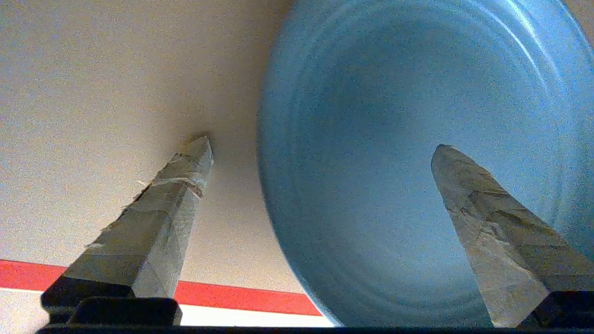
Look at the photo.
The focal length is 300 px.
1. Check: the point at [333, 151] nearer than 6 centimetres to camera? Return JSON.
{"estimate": false}
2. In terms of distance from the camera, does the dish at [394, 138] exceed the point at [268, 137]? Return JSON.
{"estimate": true}
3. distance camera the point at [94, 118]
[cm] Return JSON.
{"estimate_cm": 11}
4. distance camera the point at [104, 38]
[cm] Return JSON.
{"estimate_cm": 11}
